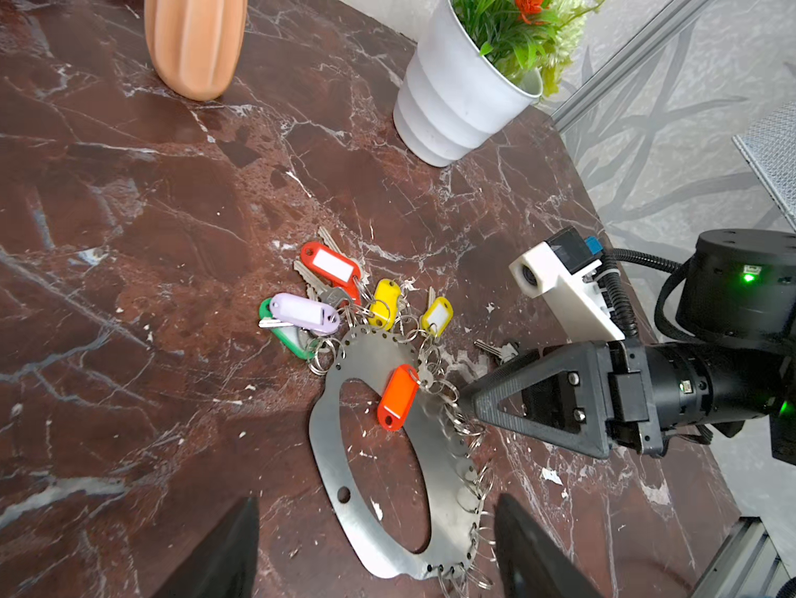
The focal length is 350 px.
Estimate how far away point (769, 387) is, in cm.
23.4
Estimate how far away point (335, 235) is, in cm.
29.7
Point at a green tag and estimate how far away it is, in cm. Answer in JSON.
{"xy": [288, 334], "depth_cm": 23.8}
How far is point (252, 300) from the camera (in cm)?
23.7
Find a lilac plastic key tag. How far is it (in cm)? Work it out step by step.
Position in the image: (316, 317)
Edges: (271, 302), (339, 324)
Apparent size = √((339 - 271)² + (324 - 302)²) = 71 px
Physical size ≈ 4.9 cm
Depth = focal length · physical size / apparent size = 350 · 4.9 / 71 = 24.2 cm
